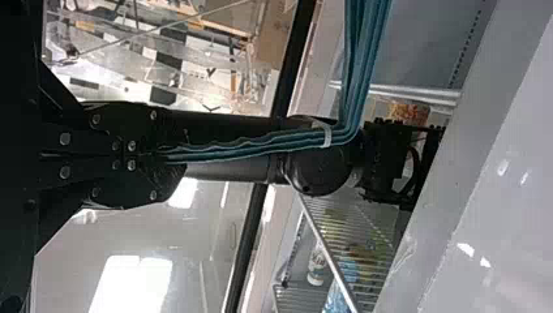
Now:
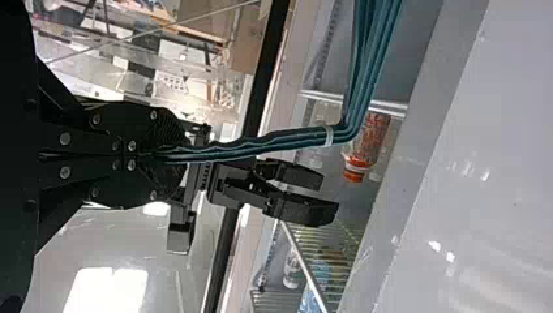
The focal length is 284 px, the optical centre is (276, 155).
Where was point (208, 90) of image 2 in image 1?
[234, 81]
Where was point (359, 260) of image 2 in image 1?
[399, 259]
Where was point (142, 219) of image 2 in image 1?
[168, 210]
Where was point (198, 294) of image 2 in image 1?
[221, 286]
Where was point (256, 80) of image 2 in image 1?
[282, 74]
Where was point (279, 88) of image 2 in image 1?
[307, 78]
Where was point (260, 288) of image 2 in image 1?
[283, 284]
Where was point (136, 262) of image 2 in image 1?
[162, 252]
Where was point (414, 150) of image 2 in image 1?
[469, 139]
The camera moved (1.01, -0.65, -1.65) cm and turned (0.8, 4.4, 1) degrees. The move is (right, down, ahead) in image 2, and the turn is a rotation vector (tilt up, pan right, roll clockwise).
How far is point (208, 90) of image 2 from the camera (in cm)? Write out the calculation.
Match in image 1: (234, 81)
Lens distortion: small
With the camera's turn undone = (234, 81) rotated by (-0.8, -4.4, -1) degrees = (210, 85)
Disparity in y = 85 − 90 = -5 px, too small to triangulate
Depth ≈ 66.4 cm
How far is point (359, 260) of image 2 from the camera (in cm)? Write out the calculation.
Match in image 1: (399, 259)
Lens distortion: small
With the camera's turn undone = (399, 259) rotated by (-0.8, -4.4, -1) degrees = (376, 258)
Disparity in x = 376 − 359 = 17 px
Pixels from centre = 376 − 276 = 100 px
Depth = (focal length × move right − pixels from centre × move ahead) / disparity = (284 × 1.01 − 100 × (-1.65)) / 17 = (286.84 − (-165)) / 17 = 451.84 / 17 = 26.6 cm
